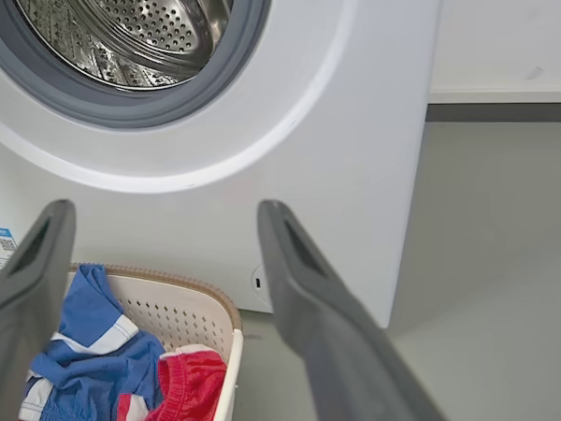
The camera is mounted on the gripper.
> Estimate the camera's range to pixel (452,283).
29.4 inches
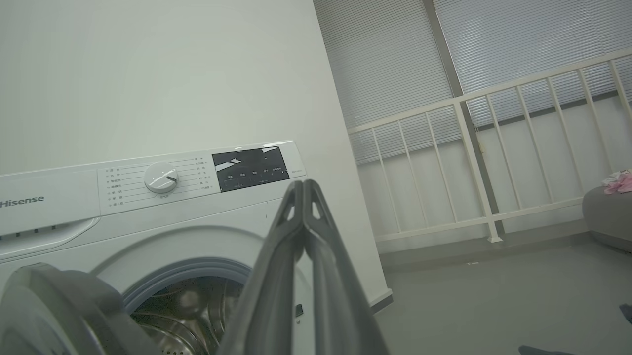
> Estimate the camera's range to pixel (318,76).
54.7 inches
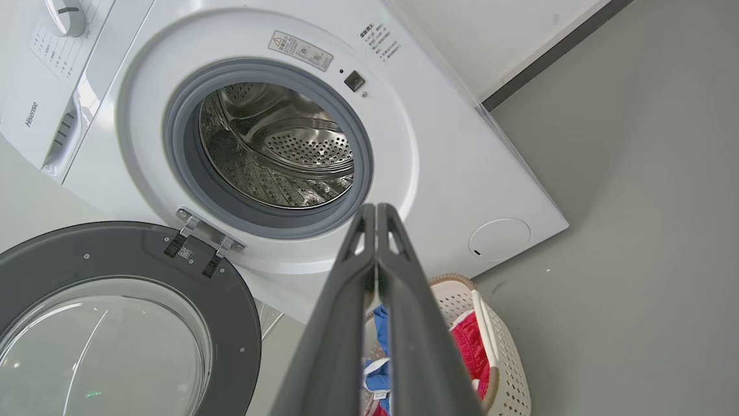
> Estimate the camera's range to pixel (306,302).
28.8 inches
